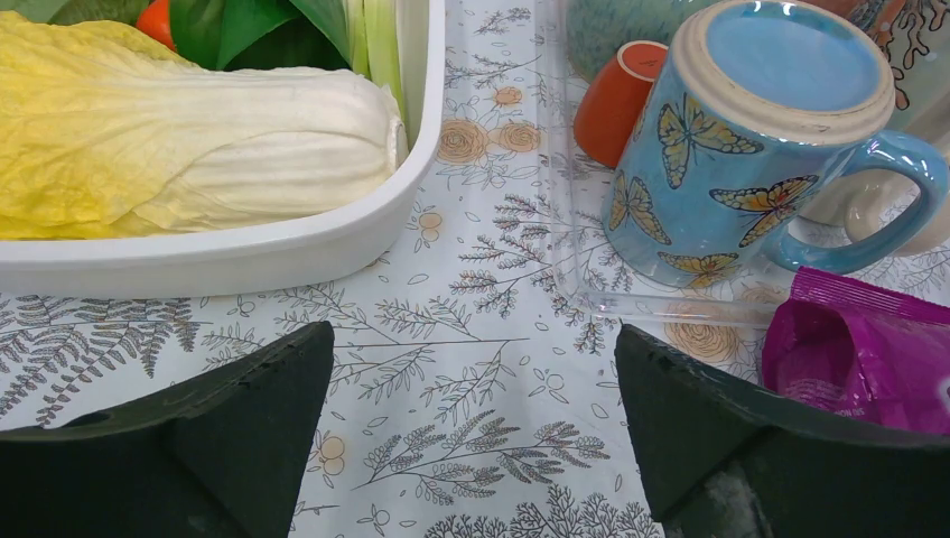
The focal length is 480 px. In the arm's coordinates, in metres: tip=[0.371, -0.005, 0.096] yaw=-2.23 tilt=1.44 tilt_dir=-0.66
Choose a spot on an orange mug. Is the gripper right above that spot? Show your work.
Orange mug: at (615, 98)
Going straight down, the gripper lands at: (462, 415)
Error right in the image ≈ 0.082 m
Error up in the image ≈ 0.170 m
Image right, in the arm's axes = (cos(yaw), sin(yaw)) = (cos(-2.23), sin(-2.23)) = (-0.612, -0.790)
Image up, in the arm's axes = (-sin(yaw), cos(yaw)) = (0.790, -0.612)
Move = error right × image right + error up × image up = 0.082 × (-0.612, -0.790) + 0.170 × (0.790, -0.612) = (0.084, -0.169) m
Target = tip + move = (0.371, -0.005) + (0.084, -0.169) = (0.455, -0.174) m
Length of the move = √(0.084² + (-0.169)²) = 0.189 m
Lined up (within 0.02 m)? 0.189 ≥ 0.02, so no
